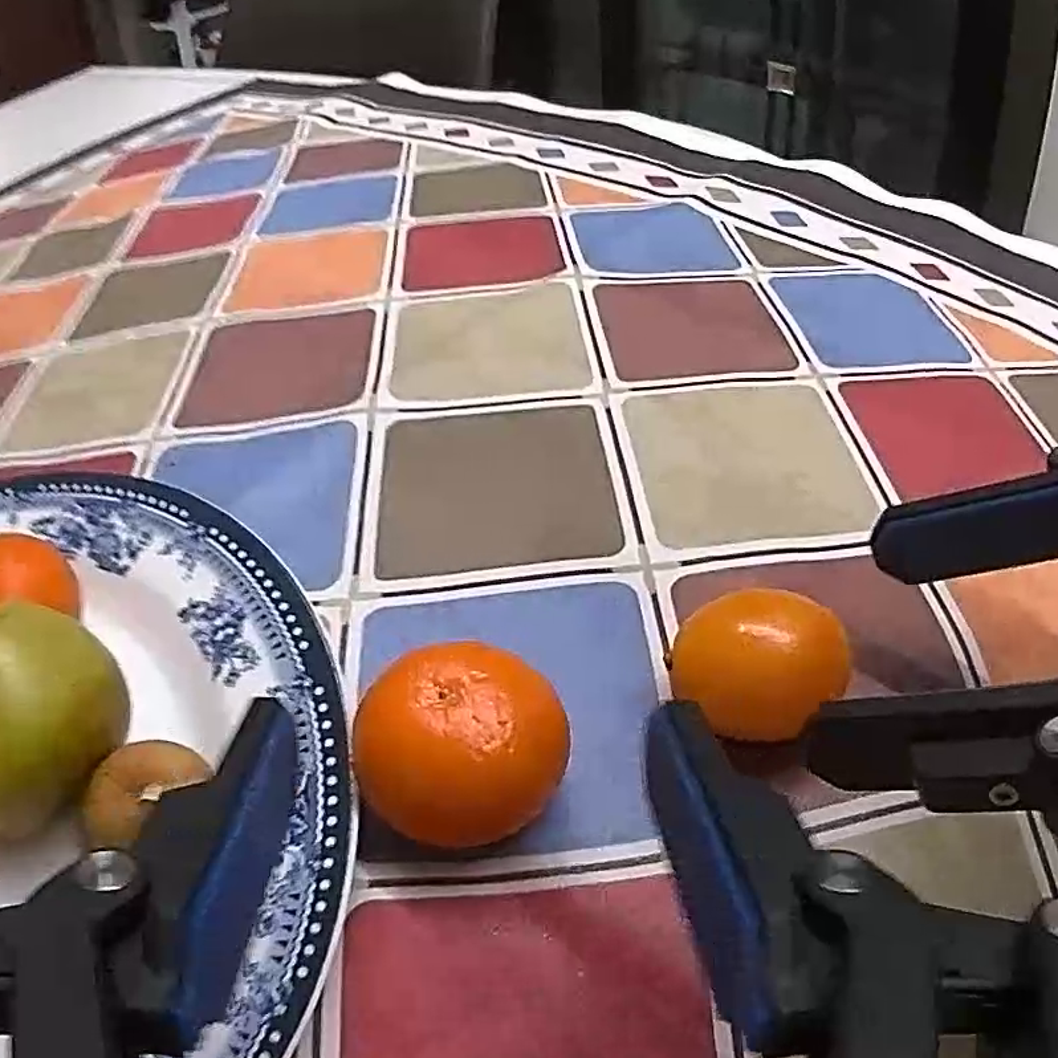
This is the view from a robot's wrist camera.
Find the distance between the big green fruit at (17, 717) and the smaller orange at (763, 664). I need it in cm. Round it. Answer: My estimate is 14 centimetres.
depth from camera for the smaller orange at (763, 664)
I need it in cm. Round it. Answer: 15 centimetres or so.
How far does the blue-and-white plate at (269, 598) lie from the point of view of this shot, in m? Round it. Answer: It's roughly 0.18 metres from the lens.
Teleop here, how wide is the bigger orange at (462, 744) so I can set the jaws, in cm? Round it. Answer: Looks like 4 centimetres.
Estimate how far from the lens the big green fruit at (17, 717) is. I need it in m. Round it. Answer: Around 0.13 metres.
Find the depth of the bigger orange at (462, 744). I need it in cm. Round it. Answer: About 13 centimetres from the camera.
